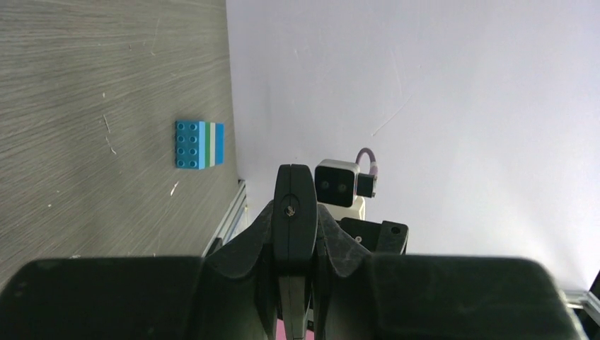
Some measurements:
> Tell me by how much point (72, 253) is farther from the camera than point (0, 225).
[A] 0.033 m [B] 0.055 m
[B] 0.055 m
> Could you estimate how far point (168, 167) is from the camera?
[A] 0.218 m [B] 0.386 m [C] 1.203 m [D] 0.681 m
[B] 0.386 m
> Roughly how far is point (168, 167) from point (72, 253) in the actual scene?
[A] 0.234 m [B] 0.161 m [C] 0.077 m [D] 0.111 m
[B] 0.161 m
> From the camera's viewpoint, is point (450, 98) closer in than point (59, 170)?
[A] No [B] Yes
[A] No
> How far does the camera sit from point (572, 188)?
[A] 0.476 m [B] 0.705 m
[B] 0.705 m
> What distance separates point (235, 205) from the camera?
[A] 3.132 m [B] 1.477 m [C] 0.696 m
[C] 0.696 m
